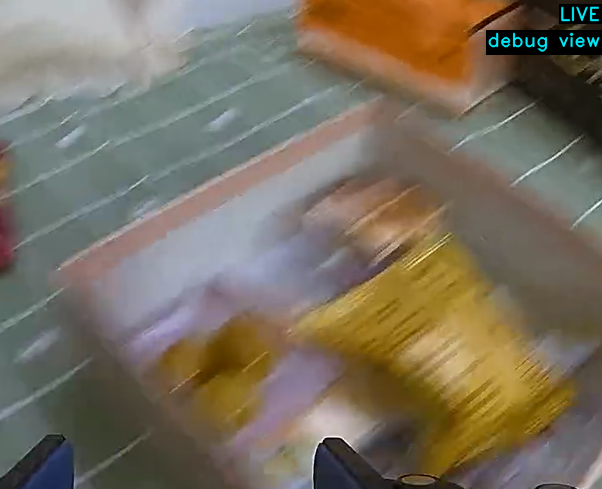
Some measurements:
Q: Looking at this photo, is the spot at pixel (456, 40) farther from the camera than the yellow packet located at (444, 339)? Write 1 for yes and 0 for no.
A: 1
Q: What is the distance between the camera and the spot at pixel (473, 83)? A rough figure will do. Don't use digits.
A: forty-five centimetres
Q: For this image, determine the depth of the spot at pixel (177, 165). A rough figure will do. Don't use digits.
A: forty centimetres
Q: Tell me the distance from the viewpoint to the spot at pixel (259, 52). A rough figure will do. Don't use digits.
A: fifty-two centimetres
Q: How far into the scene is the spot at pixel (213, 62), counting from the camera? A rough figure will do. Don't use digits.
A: fifty centimetres
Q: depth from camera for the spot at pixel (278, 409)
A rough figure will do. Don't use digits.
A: twenty-four centimetres
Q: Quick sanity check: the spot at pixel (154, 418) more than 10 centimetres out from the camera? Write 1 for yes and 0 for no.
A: 1
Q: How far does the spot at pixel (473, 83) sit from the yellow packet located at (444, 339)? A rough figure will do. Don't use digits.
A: twenty-seven centimetres
